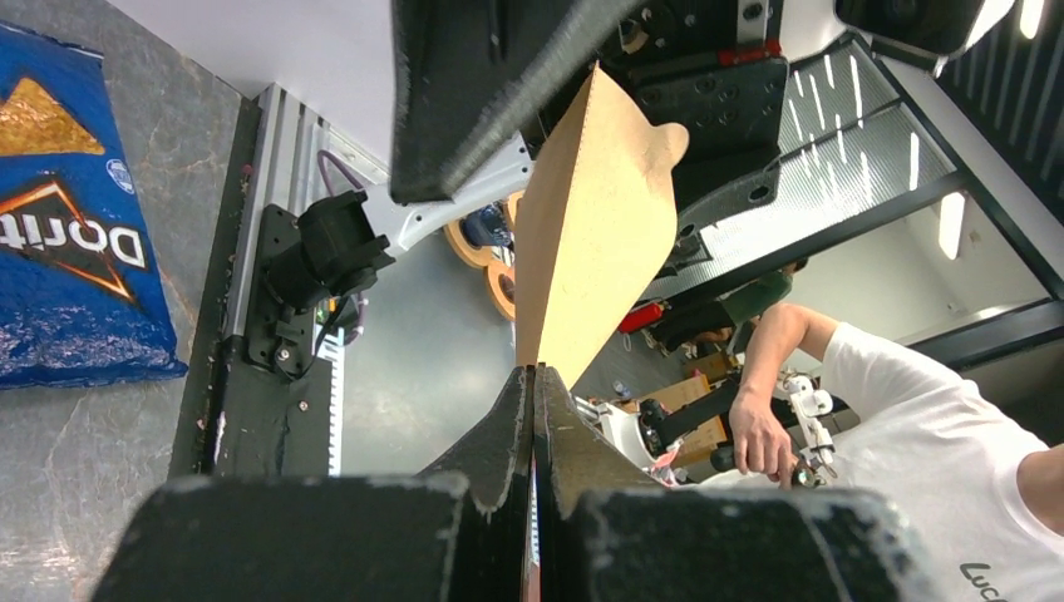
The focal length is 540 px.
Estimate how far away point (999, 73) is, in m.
3.346
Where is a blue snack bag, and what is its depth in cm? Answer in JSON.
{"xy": [87, 329], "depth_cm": 36.4}
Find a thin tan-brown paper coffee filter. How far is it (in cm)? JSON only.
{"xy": [596, 203], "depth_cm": 16.0}
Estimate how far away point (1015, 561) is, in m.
0.784
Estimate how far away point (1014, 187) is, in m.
3.415
